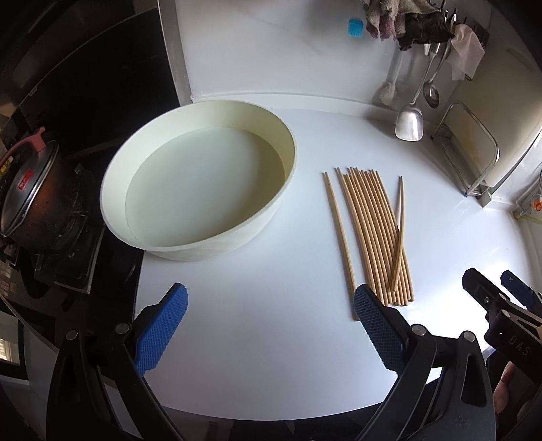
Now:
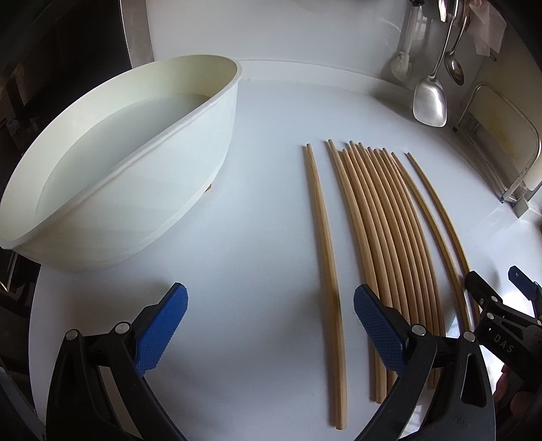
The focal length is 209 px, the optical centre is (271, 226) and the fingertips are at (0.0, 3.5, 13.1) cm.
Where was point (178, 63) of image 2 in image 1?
[223, 104]
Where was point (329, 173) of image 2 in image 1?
[340, 194]
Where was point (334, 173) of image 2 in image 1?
[343, 193]
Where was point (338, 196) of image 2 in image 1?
[347, 212]
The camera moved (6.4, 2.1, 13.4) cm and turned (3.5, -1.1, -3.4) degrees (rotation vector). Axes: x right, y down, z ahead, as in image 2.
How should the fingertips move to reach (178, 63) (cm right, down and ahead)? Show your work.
Same point in image 1: (223, 104)
Lens distortion: too large to triangulate
Depth by eye ≈ 17.9 cm
Right of the camera ≈ -11.5 cm
Down from the camera ≈ -20.2 cm
Offset = (right, down, depth) - fingertips = (-11.5, -20.2, 17.9) - (0.0, 3.5, 13.1) = (-11.5, -23.7, 4.8) cm
Would the fingertips close on that exact spot? no
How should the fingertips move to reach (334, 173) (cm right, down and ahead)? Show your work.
Same point in image 1: (343, 193)
Lens distortion: small
With the camera's turn undone = (343, 193) rotated by (-3.5, 1.1, 3.4) degrees = (348, 210)
Shift in y = 210 - 173 = 37 px
Pixels from centre = 210 - 226 = -16 px
Depth = (focal length · move down - pixels from centre · move ahead) / shift = (209 · 2.1 - (-16) · 13.4) / 37 = (438.9 - (-214.4)) / 37 = 653.3 / 37 = 17.7 cm
Right of the camera ≈ 5.7 cm
Down from the camera ≈ -4.8 cm
Offset = (right, down, depth) - fingertips = (5.7, -4.8, 17.7) - (0.0, 3.5, 13.1) = (5.7, -8.3, 4.6) cm
Would the fingertips close on that exact spot? no
